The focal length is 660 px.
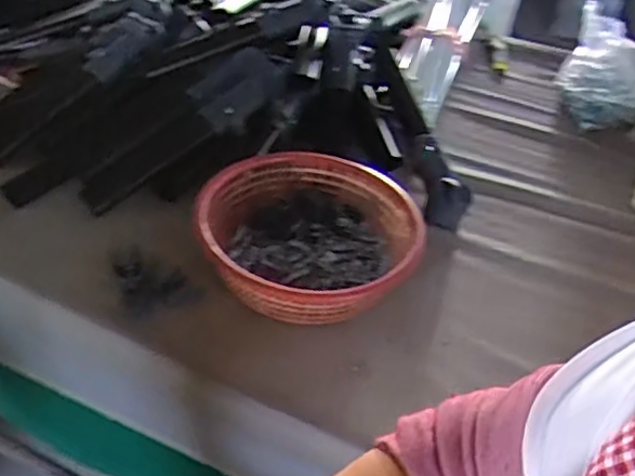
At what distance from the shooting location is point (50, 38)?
1.248 metres

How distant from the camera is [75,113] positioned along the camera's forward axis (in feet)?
3.498

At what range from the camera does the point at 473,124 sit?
1.355m

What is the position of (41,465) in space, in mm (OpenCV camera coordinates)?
(-533, 440, 1244)

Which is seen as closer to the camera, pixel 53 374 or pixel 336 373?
pixel 336 373

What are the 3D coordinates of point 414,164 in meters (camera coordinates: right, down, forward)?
(0.163, -0.123, 1.113)

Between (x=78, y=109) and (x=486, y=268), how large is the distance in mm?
699

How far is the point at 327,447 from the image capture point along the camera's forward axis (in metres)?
0.753

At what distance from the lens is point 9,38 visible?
52.55 inches

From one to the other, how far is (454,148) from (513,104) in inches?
11.58

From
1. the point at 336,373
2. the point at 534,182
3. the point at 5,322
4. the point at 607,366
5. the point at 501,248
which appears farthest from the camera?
the point at 534,182

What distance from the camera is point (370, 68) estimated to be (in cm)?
127.2

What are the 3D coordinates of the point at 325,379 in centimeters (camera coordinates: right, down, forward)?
(0.9, 17.0, 79.3)

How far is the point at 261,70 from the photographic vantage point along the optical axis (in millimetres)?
1061

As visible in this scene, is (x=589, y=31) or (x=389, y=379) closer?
(x=389, y=379)

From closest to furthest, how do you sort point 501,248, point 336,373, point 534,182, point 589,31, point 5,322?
point 336,373
point 5,322
point 501,248
point 534,182
point 589,31

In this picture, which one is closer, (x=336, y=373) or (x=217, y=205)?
(x=336, y=373)

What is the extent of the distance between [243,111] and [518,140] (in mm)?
576

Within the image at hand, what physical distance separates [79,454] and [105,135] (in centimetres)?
53.3

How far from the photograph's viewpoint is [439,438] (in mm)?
349

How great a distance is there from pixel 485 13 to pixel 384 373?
4.229ft

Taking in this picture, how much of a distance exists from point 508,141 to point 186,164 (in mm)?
633

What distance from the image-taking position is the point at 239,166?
37.88 inches
